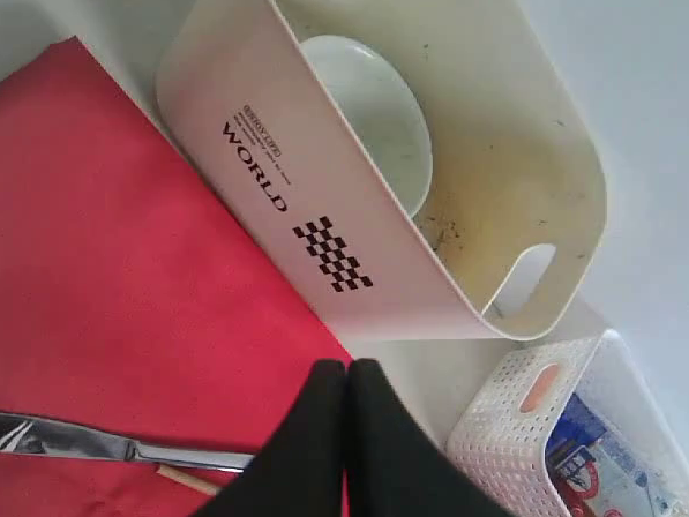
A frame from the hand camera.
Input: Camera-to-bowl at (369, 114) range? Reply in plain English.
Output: Close to 40.3 centimeters.
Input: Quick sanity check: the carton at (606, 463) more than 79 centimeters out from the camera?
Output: nope
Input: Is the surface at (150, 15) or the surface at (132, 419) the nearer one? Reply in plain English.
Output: Pretty sure it's the surface at (132, 419).
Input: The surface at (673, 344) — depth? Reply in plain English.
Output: Roughly 42.2 centimeters from the viewpoint.
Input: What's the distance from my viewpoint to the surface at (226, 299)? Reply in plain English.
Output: Roughly 33.1 centimeters from the viewpoint.
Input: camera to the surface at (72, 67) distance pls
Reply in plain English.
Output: Close to 29.4 centimeters.
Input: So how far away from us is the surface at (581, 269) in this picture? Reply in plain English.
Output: 32.3 centimeters or so.
